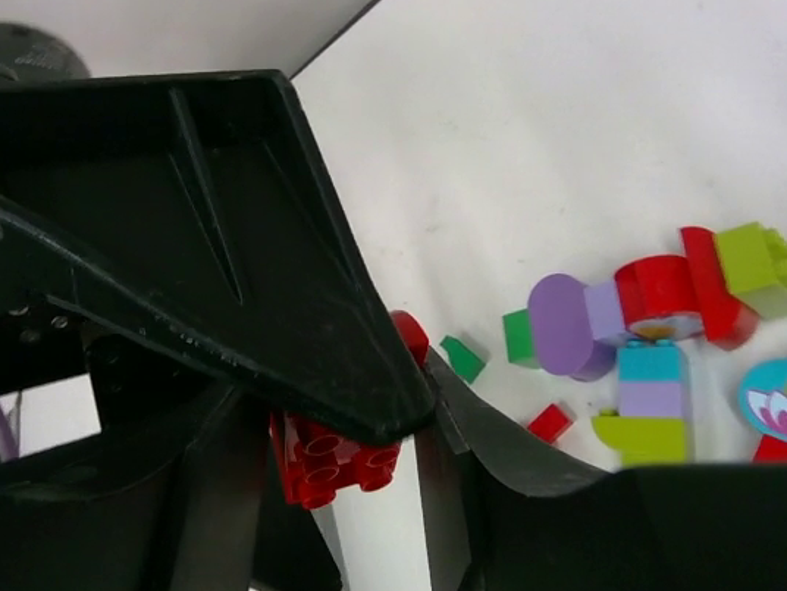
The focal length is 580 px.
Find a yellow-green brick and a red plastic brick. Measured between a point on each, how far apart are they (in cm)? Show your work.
Yellow-green brick: pixel (761, 265), depth ~ 26.2 cm
Red plastic brick: pixel (731, 324), depth ~ 28.0 cm
Offset in the image plane ~ 2.8 cm
Depth offset = 28.0 - 26.2 = 1.8 cm
Distance = sqrt(offset in the image plane**2 + depth offset**2) = sqrt(2.8**2 + 1.8**2) = 3.3 cm
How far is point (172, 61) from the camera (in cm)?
68.9
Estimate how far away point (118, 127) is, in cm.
11.9
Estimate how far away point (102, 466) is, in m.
0.07
